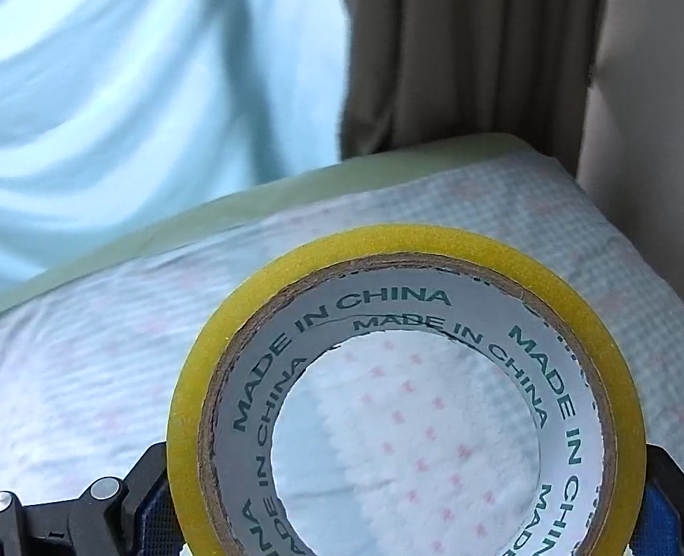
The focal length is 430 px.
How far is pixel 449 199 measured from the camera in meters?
0.626

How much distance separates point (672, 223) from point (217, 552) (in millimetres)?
807

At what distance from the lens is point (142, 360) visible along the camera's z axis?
533 millimetres

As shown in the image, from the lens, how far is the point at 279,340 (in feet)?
0.313

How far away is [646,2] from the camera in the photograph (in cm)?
46.0

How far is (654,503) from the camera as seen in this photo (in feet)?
0.205

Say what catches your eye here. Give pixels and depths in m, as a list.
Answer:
- yellow tape roll [612, 412]: 0.074 m

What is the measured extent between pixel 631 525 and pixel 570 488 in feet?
0.057

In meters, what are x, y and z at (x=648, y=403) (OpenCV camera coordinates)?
(0.346, 0.147, 0.388)

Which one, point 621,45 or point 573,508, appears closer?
point 573,508

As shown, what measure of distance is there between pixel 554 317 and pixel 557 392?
1.9 centimetres

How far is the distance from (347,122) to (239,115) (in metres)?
0.241

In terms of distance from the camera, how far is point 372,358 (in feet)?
1.614

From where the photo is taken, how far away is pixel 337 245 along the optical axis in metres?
0.095

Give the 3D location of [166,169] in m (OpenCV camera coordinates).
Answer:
(-0.379, -0.227, 0.847)

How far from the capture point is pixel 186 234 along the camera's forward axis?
663 mm

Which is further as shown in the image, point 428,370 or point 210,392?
point 428,370

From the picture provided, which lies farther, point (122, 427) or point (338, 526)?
point (122, 427)
